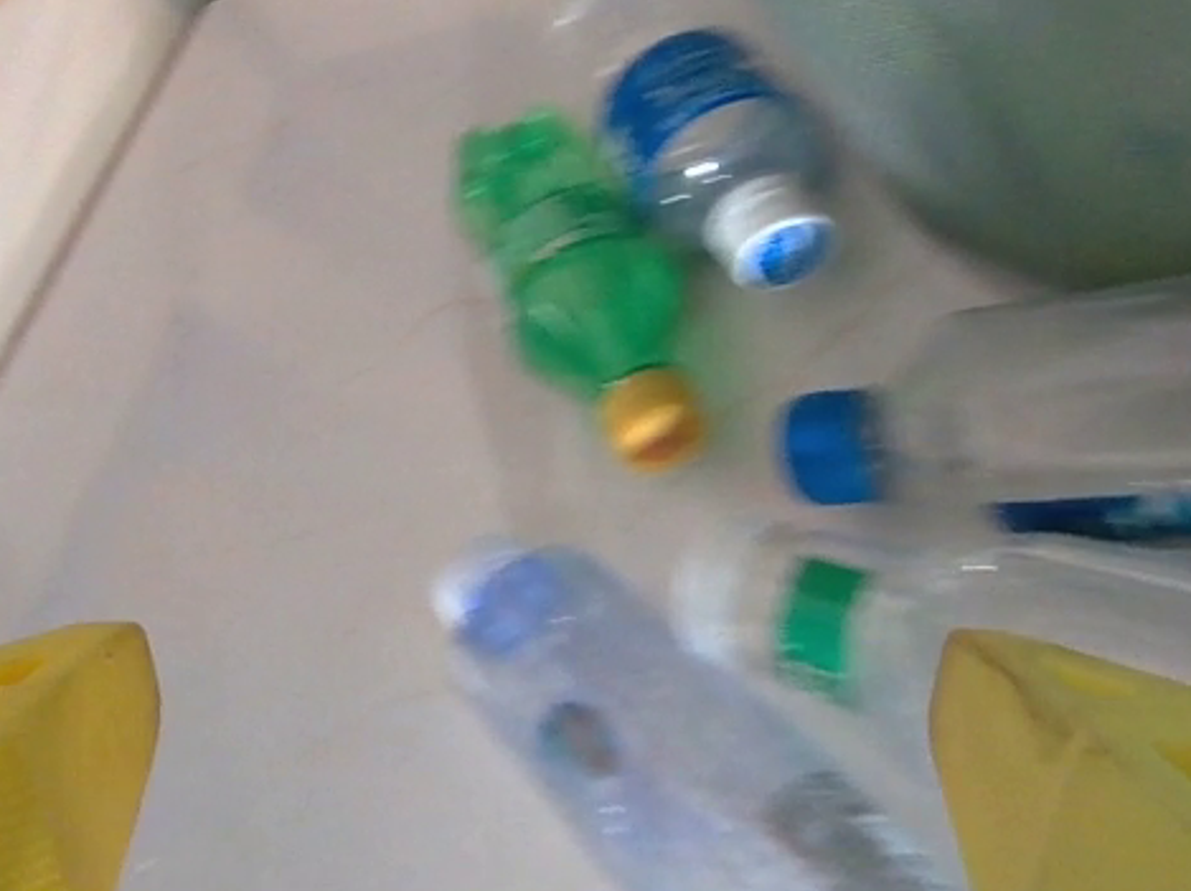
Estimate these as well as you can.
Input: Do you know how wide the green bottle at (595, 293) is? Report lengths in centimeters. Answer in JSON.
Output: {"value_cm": 5.7}
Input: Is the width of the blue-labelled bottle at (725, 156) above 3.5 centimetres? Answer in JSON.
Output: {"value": true}
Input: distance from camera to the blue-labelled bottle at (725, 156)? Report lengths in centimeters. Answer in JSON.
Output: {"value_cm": 31.1}
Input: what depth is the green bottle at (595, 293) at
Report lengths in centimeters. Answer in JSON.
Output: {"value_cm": 31.1}
